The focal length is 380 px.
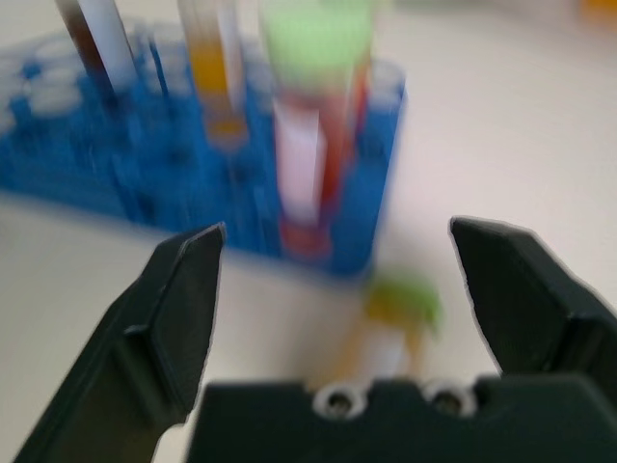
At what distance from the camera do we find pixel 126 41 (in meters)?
0.218

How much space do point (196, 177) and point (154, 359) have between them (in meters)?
0.149

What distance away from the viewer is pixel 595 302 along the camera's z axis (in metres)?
0.063

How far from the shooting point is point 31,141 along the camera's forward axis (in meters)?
0.212

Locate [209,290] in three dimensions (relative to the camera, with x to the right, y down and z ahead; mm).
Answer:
(-22, 14, 88)

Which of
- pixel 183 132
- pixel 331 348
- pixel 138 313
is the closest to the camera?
pixel 138 313

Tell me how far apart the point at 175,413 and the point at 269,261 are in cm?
13.1

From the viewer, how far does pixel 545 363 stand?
0.067 metres

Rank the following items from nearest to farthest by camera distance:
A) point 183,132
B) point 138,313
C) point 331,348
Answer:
point 138,313
point 331,348
point 183,132

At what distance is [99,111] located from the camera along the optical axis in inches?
8.92

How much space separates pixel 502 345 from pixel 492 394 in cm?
3.0

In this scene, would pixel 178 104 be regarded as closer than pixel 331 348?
No

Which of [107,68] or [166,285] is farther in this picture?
[107,68]

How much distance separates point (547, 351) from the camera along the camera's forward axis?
6.6cm

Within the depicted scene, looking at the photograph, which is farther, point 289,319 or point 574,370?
point 289,319

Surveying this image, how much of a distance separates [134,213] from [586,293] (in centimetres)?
20.1

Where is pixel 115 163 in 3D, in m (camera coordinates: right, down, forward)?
(-0.103, -0.037, 0.204)

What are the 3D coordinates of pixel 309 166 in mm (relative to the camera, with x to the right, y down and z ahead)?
(2, -26, 152)

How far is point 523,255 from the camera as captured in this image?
7.3 centimetres

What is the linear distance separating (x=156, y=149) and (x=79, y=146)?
0.144ft

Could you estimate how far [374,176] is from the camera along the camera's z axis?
21.9 centimetres

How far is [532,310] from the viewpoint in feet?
0.228

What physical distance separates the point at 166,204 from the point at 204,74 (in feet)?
0.240
